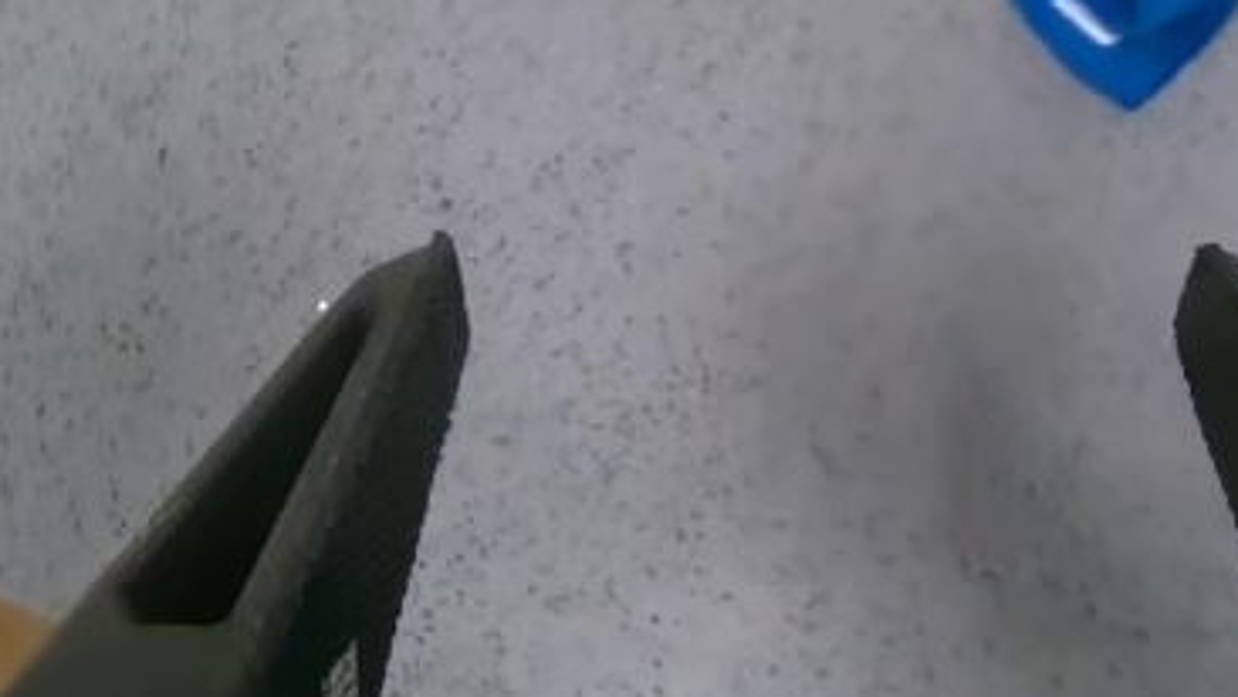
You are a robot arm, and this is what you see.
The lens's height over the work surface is 35 cm.
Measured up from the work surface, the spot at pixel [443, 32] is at 0 cm.
